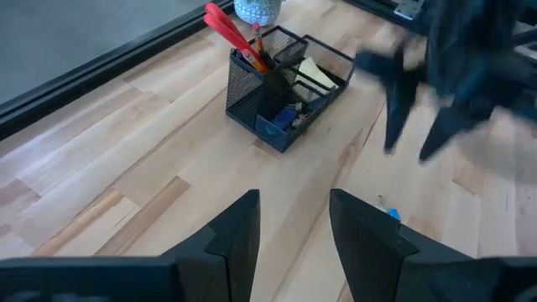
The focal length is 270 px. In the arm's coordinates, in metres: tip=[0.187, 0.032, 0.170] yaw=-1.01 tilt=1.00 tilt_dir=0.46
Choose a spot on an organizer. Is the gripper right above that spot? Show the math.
Organizer: pixel (262, 93)
Spot straight below the gripper: (252, 288)
Offset right in the image ~ -0.001 m
Offset up in the image ~ 0.213 m
Image right, in the arm's axes = (cos(yaw), sin(yaw)) = (cos(-1.01), sin(-1.01)) = (0.532, -0.847)
Image up, in the arm's axes = (-sin(yaw), cos(yaw)) = (0.847, 0.532)
Move = offset right * image right + offset up * image up = -0.001 * (0.532, -0.847) + 0.213 * (0.847, 0.532) = (0.180, 0.114) m
Target = tip + move = (0.187, 0.032) + (0.180, 0.114) = (0.367, 0.146) m
Length of the move = sqrt(0.180**2 + 0.114**2) = 0.213 m
Lined up (within 0.02 m)? 0.213 >= 0.02, so no
